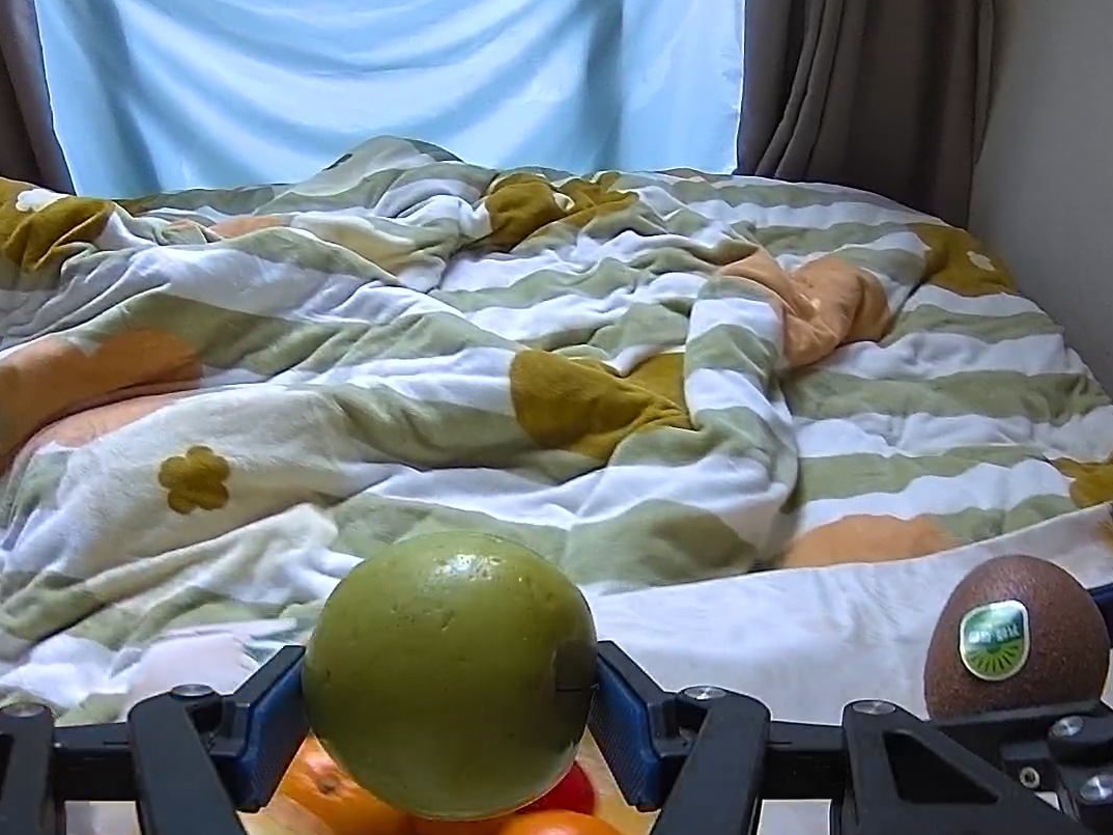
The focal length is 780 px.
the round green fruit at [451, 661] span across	48 mm.
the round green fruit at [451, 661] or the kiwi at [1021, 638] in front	The round green fruit.
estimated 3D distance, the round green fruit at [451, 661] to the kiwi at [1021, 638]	144 mm.
